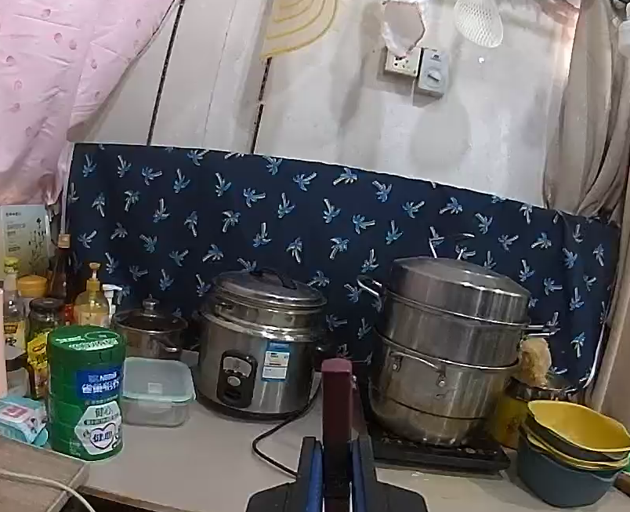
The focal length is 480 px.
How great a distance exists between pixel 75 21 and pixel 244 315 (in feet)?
2.467

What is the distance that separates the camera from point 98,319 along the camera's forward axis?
0.975 m

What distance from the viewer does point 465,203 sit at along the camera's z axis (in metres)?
1.140

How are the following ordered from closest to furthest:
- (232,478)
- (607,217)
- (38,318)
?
(232,478) < (38,318) < (607,217)

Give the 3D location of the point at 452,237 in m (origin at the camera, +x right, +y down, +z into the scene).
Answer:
(0.334, -0.051, 1.146)

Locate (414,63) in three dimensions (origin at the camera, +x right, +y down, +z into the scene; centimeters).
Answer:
(25.6, -51.5, 119.1)

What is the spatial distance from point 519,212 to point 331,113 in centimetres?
54.9

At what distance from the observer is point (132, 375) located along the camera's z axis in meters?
0.841

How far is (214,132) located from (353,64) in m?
0.407

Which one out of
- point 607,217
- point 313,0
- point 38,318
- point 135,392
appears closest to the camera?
point 135,392

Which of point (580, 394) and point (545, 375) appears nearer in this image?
point (545, 375)

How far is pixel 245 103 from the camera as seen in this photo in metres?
1.230

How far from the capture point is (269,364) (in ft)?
2.889

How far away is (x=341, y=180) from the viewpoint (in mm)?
1133

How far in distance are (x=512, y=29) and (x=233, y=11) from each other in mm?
783

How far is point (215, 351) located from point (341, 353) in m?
0.417

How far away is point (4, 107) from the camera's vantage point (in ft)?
2.673

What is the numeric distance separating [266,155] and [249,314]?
51.3 centimetres

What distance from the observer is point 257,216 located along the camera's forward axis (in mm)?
1147

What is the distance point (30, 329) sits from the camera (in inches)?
34.38

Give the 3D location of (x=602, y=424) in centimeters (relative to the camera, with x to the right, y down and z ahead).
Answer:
(59.0, 32.8, 81.3)

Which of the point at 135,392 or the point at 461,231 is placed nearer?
the point at 135,392

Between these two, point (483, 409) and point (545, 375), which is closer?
point (483, 409)
